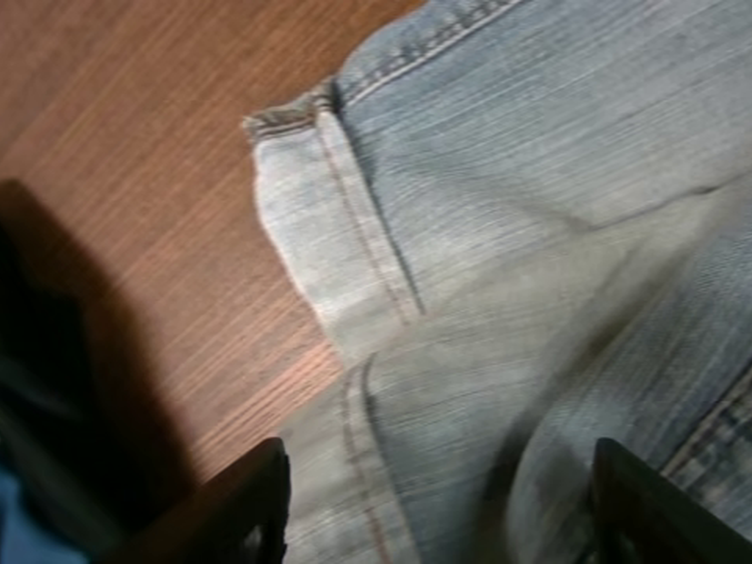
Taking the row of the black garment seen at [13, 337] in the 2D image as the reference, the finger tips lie below it.
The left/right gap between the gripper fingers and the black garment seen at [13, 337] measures 139 millimetres left.
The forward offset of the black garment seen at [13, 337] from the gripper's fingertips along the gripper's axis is 68 millimetres.
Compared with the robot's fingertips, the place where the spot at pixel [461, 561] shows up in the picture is lower.
